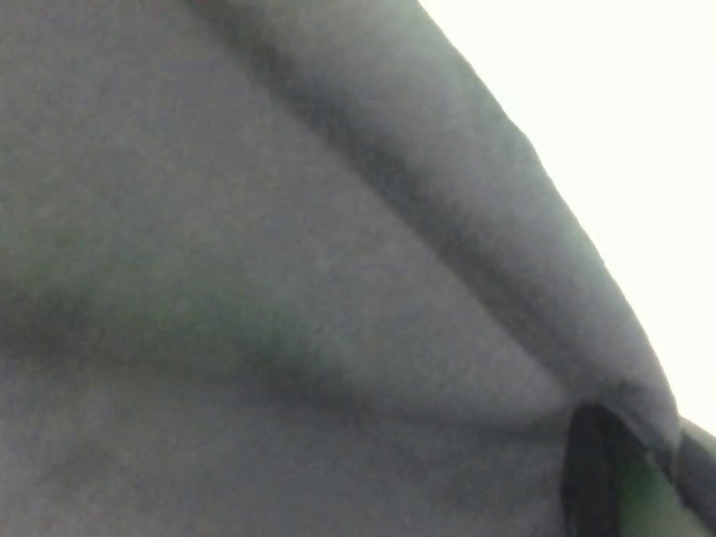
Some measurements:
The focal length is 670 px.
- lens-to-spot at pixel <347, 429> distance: 0.154m.
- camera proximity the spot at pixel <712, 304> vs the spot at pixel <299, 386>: The spot at pixel <299, 386>.
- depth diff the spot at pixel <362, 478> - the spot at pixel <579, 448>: 0.055m.
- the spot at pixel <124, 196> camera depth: 0.153m.
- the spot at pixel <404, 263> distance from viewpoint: 0.158m.
